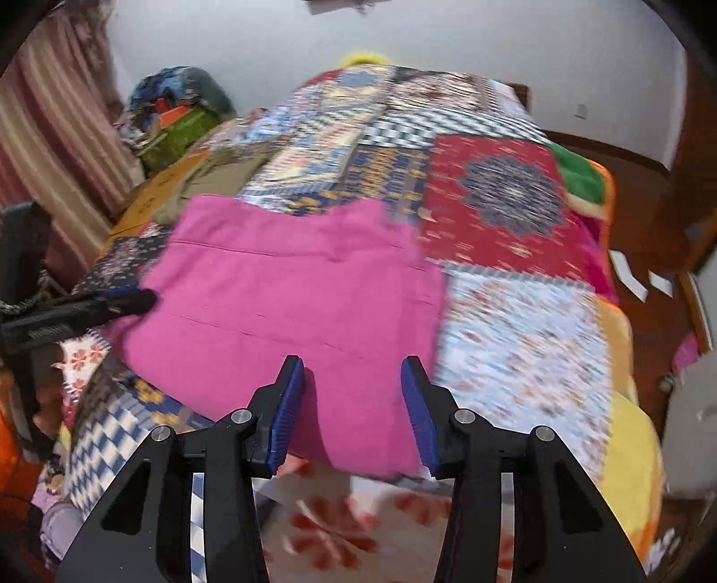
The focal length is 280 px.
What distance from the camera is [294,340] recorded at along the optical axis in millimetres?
135

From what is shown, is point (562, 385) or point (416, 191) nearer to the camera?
point (562, 385)

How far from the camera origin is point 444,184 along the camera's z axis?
24.6 cm

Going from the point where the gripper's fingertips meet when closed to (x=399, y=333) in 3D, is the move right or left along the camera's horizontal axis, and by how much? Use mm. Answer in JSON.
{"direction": "right", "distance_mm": 23}

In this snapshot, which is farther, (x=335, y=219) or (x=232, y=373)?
(x=335, y=219)

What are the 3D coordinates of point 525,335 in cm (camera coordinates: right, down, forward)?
(11.3, 2.5, 15.3)

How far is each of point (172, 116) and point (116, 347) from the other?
5.591ft

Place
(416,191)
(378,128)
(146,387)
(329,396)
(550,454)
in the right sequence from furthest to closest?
(378,128), (416,191), (146,387), (329,396), (550,454)

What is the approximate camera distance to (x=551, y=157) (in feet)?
0.783

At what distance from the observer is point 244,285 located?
0.551 feet

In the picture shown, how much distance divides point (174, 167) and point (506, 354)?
1160 mm

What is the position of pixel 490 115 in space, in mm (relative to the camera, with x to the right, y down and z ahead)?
(212, -276, 315)

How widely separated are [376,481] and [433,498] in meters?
0.030

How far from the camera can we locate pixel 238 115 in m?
1.441

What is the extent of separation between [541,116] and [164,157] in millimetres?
2242

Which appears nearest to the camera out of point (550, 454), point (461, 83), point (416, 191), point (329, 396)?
point (550, 454)

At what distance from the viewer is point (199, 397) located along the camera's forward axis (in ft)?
0.413

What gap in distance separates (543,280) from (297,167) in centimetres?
30.0

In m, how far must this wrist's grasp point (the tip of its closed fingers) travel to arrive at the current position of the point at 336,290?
0.047

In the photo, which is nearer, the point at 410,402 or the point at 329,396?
the point at 410,402

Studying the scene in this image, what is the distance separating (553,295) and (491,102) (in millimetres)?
385

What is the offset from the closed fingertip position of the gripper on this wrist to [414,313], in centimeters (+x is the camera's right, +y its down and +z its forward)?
(3.3, -2.8, 1.6)

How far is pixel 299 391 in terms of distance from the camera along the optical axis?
10.6cm

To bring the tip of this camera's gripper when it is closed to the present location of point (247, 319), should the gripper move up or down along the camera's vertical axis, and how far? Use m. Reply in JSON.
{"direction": "up", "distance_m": 0.024}

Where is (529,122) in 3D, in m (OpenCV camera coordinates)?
(0.271, -0.266, 0.293)

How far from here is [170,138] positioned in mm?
1147

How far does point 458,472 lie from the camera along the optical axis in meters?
0.061
